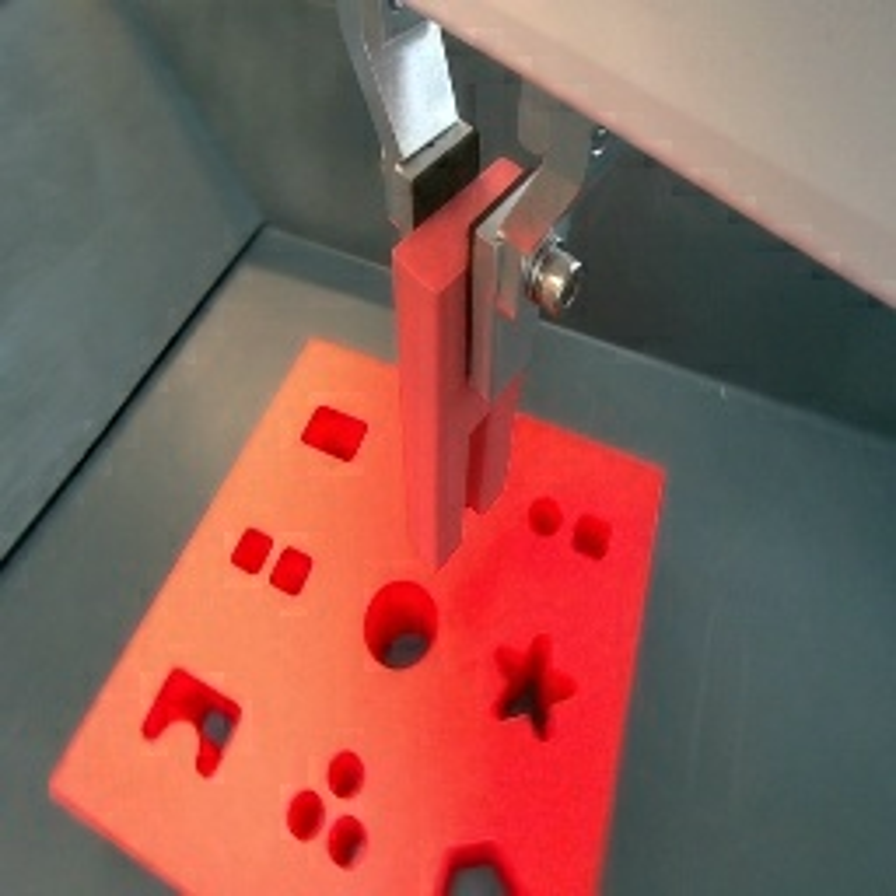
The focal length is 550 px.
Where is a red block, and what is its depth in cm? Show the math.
Location: (383, 726)
Endpoints: (165, 584), (618, 751)
Size in the image = √((618 − 165)² + (751 − 584)²) = 483 px
Physical size ≈ 22.9 cm
Depth = focal length × physical size / size in the image = 550 × 22.9 / 483 = 26.1 cm
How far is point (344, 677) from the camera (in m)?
0.256
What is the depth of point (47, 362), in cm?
37.3
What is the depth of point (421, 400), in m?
0.143
